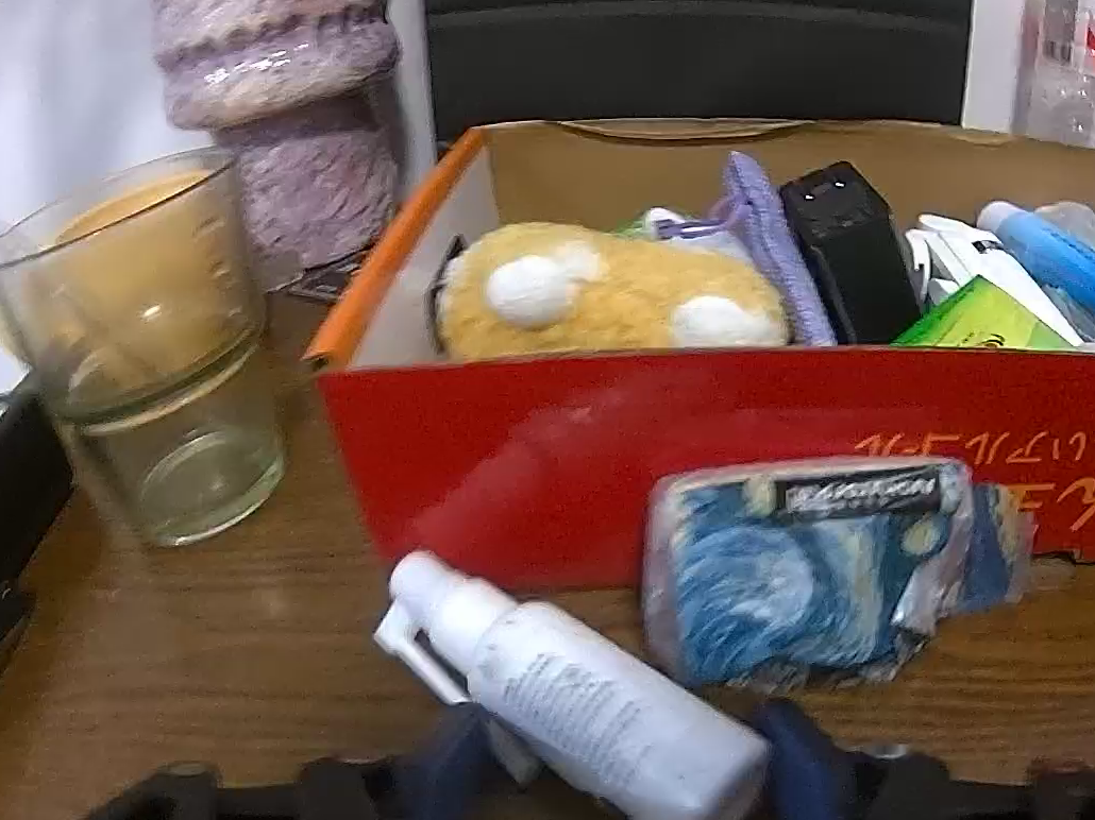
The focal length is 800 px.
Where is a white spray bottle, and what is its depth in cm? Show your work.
Position in the image: (576, 701)
Endpoints: (531, 752), (606, 640)
Size in pixels = sqrt((606 - 531)^2 + (752 - 640)^2) = 135 px
Physical size: about 2.7 cm
Distance = focal length * physical size / size in pixels = 800 * 2.7 / 135 = 16.0 cm
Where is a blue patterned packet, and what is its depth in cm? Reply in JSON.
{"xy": [821, 571], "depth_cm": 16.1}
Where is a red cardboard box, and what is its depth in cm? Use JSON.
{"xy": [811, 405], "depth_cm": 15.7}
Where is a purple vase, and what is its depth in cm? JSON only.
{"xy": [273, 35], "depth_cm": 29.1}
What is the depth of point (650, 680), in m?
0.148
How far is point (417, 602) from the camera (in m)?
0.175
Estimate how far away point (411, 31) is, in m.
0.371
